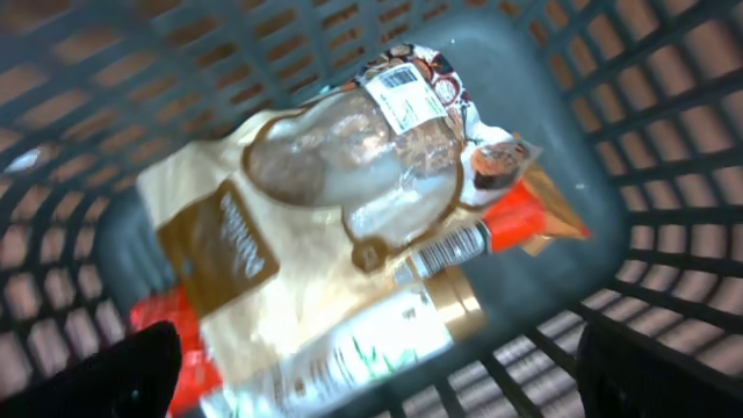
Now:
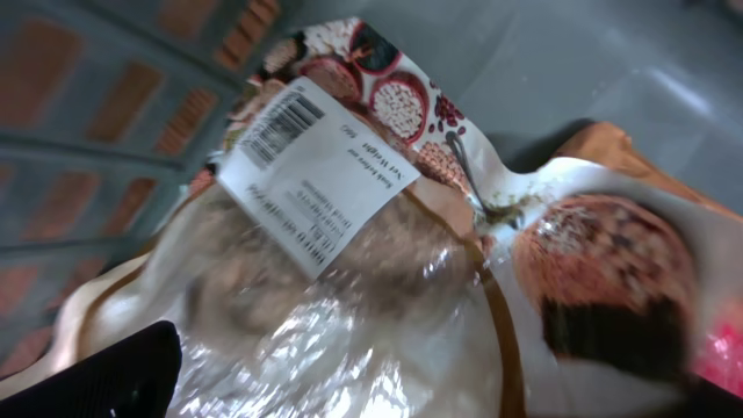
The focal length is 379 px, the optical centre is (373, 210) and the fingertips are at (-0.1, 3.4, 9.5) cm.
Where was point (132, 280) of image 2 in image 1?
[294, 117]
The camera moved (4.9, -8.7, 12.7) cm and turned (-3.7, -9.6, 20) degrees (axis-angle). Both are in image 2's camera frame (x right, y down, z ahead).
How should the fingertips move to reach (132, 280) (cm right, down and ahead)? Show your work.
In image 1: (294, 117)
Lens distortion: small
Without the rotation = (294, 117) rotated by (3.7, 9.6, -20) degrees = (326, 116)
Shift in x = 326 − 132 = 194 px
Pixels from centre = 326 − 373 = -47 px
Depth = (focal length × move right − pixels from centre × move ahead) / shift = (379 × 4.9 − (-47) × 12.7) / 194 = (1857.1 − (-596.9)) / 194 = 2454 / 194 = 12.6 cm
Right of the camera = (x − centre x) × depth / focal length = (132 − 373) × 12.6 / 379 = -8.0 cm
Down from the camera = (y − centre y) × depth / focal length = (280 − 210) × 12.6 / 379 = 2.3 cm
Offset = (right, down, depth) − fingertips = (-8.0, 2.3, 12.6) − (-0.1, 3.4, 9.5) = (-7.9, -1.1, 3.1) cm
Between the fingers? no
